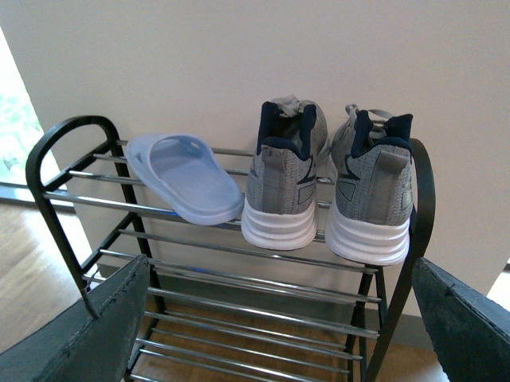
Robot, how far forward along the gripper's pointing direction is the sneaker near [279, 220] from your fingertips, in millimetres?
185
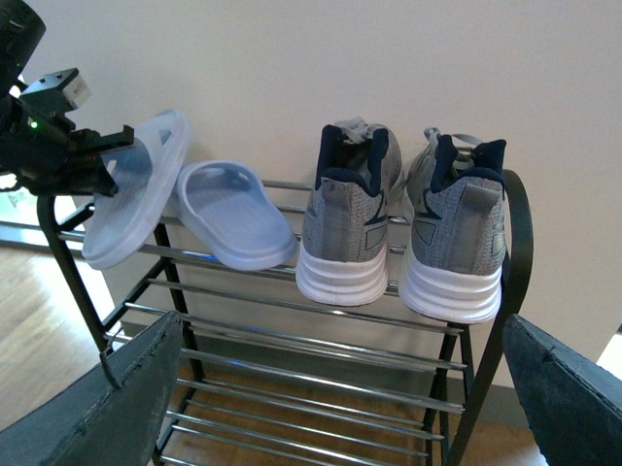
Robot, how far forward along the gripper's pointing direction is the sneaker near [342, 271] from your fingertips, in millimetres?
182
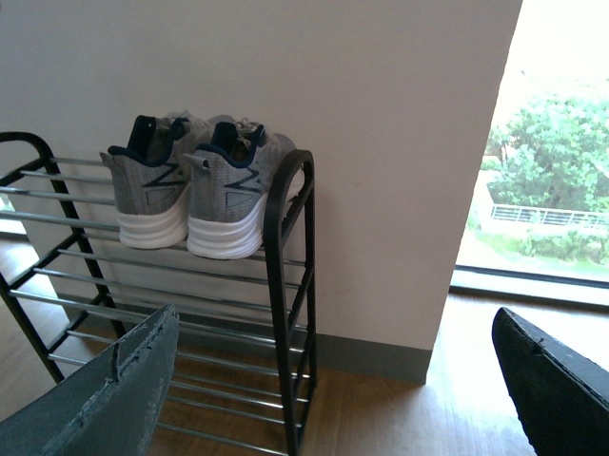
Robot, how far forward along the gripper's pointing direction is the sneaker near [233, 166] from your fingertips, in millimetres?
280
